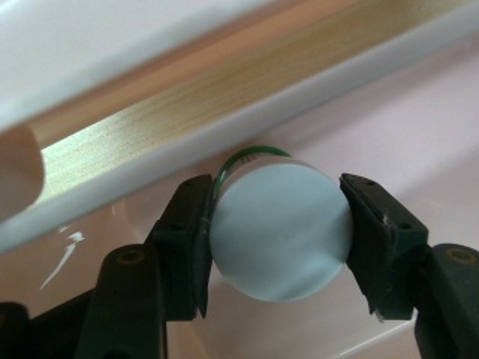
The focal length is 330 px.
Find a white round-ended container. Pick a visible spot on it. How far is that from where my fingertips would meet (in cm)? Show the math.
Where the fingertips would meet: pixel (273, 201), depth ≈ 11.4 cm
White round-ended container: pixel (279, 223), depth ≈ 8.8 cm
Forward = object depth - fingertip depth = 8.8 - 11.4 = -2.6 cm
Right of the fingertips ≈ -0.1 cm
Down from the fingertips ≈ 0.4 cm
Distance = sqrt(forward^2 + right^2 + down^2) = sqrt((-2.6)^2 + (-0.1)^2 + 0.4^2) = 2.6 cm
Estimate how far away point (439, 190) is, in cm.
17.3
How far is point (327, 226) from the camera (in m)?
0.089
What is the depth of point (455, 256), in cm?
6.8
